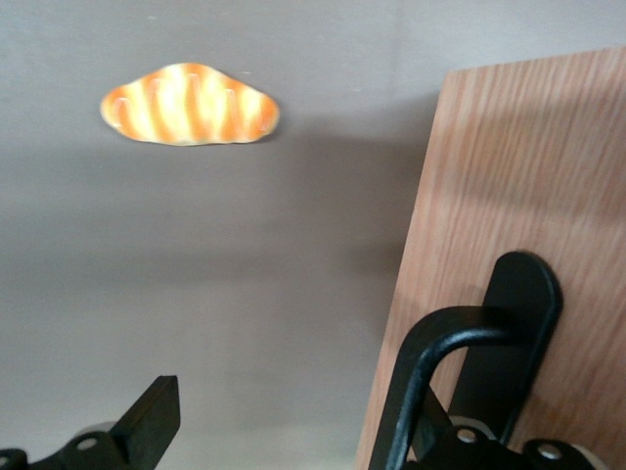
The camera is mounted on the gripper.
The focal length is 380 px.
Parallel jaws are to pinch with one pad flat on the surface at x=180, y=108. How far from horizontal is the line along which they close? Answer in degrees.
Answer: 88 deg.
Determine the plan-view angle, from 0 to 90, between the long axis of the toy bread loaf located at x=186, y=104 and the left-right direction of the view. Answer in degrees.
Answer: 1 deg.
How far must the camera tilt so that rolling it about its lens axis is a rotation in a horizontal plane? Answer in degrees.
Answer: 21 deg.
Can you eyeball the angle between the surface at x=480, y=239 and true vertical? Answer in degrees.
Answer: 5 deg.
